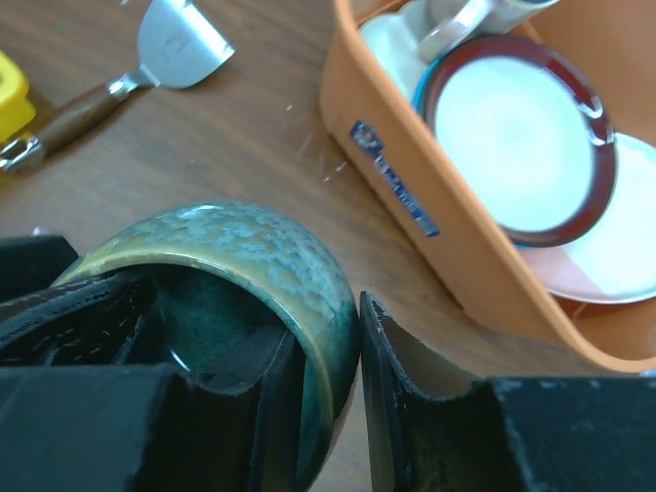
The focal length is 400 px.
- What distance separates the point at (x=585, y=47) from the point at (x=479, y=39) in cm? Just the number.
= 12.9
- What's the depth to the point at (x=585, y=47) in cm? Just the number.
= 40.3
- Between the point at (x=428, y=274) and the point at (x=85, y=363), which is nearer the lens?
= point at (x=85, y=363)
- depth of the point at (x=288, y=74)
Answer in cm. Just the number.
= 42.9
- Work out how far the point at (x=428, y=274) is from the point at (x=385, y=34). Answer in cm. Just the number.
= 24.8
- Report the depth value at the point at (x=87, y=60). Answer in cm. Just the number.
= 38.1
- From this vantage point, how far off is the point at (x=479, y=39) in cm? Just the number.
= 36.5
